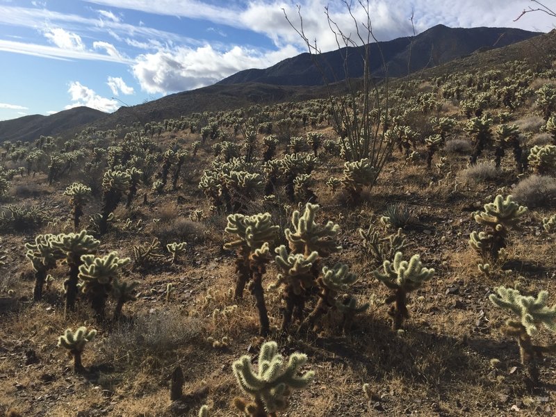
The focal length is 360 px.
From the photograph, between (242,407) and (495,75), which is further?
(495,75)

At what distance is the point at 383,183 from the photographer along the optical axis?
35.7 ft

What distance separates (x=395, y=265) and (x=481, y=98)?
1683 centimetres

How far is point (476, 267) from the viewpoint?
236 inches

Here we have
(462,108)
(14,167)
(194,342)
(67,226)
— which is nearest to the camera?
(194,342)

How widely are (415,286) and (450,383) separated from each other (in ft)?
3.68

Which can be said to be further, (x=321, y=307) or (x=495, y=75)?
(x=495, y=75)

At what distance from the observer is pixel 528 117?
15.0m

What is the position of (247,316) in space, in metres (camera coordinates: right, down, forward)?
(-0.47, 1.63, 5.41)

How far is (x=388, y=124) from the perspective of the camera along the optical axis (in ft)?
59.3

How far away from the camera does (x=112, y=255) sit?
584 cm

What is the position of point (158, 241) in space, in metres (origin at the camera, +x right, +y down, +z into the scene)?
(-3.11, 0.86, 9.38)

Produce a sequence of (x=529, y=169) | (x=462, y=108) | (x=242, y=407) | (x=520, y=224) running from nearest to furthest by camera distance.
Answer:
(x=242, y=407)
(x=520, y=224)
(x=529, y=169)
(x=462, y=108)

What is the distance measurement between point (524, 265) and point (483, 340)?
7.15ft

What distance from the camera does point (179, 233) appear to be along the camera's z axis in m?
10.0

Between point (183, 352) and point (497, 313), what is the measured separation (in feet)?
14.2

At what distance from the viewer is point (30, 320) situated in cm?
609

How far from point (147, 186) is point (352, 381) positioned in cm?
1487

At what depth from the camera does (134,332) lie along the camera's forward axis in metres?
5.15

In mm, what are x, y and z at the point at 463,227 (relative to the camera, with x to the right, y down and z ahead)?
(3921, 405, 7602)

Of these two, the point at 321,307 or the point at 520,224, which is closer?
the point at 321,307

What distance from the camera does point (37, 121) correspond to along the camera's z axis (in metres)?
71.1

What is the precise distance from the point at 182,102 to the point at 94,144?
3132 centimetres
